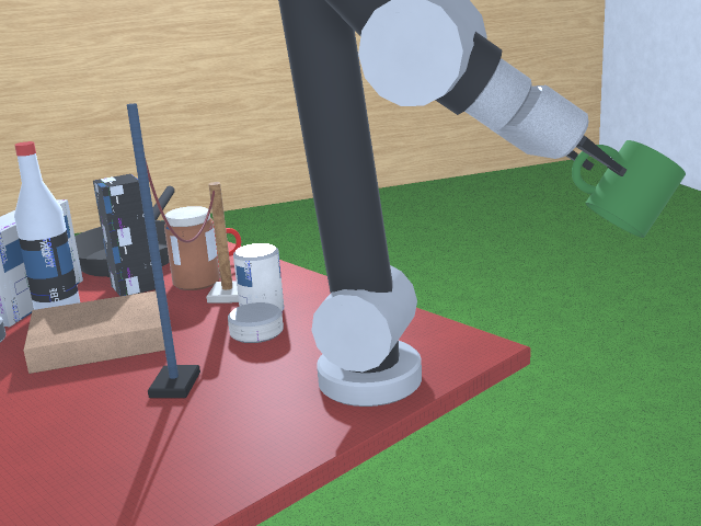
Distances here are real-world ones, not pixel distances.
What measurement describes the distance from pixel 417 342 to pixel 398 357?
137mm

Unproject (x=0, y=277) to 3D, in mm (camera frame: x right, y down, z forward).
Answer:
(-579, 24, 1379)

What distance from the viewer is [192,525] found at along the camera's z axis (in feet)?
2.891

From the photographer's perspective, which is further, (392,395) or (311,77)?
(392,395)

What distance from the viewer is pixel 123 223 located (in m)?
1.462

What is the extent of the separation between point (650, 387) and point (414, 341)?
59.36 inches

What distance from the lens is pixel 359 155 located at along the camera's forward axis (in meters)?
1.014

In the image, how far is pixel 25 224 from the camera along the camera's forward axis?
1.346 m

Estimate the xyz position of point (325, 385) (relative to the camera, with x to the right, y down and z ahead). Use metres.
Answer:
(-0.033, 0.162, 1.107)

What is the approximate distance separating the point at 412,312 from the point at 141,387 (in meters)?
0.396

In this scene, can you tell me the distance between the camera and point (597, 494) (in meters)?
2.043

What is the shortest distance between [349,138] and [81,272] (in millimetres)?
844

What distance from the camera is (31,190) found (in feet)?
4.411

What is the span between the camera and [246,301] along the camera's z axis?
1359mm

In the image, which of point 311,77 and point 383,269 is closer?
point 311,77

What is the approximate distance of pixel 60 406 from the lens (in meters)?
1.141

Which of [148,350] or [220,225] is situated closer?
[148,350]
